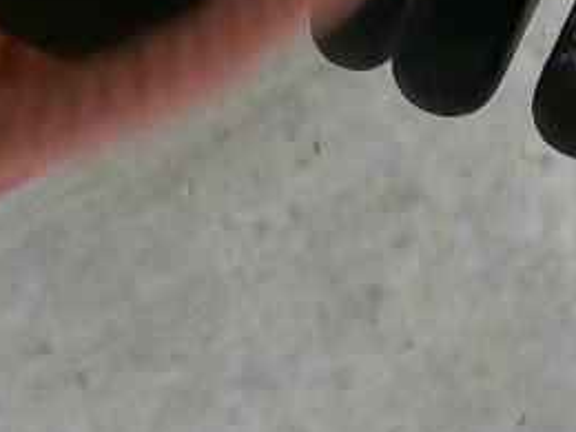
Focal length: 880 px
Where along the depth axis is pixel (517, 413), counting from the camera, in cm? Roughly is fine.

66 cm from the camera.

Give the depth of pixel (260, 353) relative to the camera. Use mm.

699 mm or so.

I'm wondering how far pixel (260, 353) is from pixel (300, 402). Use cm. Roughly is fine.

That's roughly 5 cm.

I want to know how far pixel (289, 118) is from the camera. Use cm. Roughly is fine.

About 73 cm.

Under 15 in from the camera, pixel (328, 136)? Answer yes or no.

No

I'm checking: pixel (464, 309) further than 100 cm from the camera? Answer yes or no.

No

